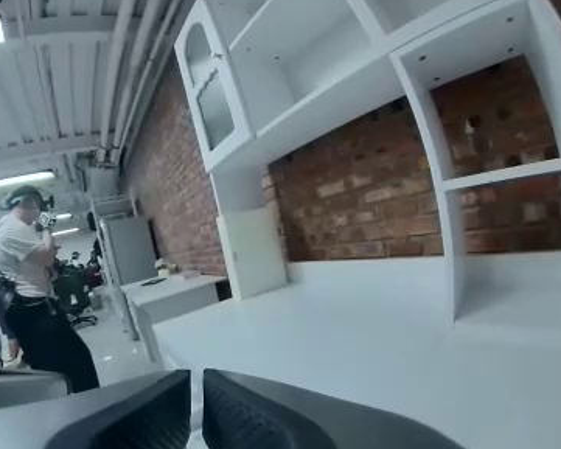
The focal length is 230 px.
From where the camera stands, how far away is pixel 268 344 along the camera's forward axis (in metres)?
0.473

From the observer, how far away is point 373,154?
2.512 feet

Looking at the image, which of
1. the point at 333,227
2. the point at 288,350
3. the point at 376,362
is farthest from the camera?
the point at 333,227

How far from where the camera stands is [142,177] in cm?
243.9

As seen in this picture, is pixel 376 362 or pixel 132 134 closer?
pixel 376 362

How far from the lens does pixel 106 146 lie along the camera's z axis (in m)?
2.301

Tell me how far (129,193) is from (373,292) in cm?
335.2

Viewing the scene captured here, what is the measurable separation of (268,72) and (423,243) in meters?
0.739

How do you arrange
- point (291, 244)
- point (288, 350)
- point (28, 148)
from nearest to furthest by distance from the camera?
point (288, 350)
point (291, 244)
point (28, 148)

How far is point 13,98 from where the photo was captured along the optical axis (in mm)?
1219

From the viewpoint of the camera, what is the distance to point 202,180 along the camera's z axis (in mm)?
1520

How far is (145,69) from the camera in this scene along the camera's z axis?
1531mm

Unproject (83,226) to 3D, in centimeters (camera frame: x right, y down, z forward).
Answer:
(-330.2, -6.2, 307.7)

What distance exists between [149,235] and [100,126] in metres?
1.649

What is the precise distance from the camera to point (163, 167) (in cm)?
194.0

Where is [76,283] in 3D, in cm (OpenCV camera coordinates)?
(-319.0, 90.2, 272.9)

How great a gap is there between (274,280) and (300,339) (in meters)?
0.459

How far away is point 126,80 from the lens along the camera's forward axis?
1.542m

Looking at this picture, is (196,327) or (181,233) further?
(181,233)

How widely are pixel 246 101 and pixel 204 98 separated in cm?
24.2

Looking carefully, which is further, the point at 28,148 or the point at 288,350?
the point at 28,148

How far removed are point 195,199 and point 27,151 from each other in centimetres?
256.8

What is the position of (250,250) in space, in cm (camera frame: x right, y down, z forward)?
(-10.7, 9.8, 87.1)
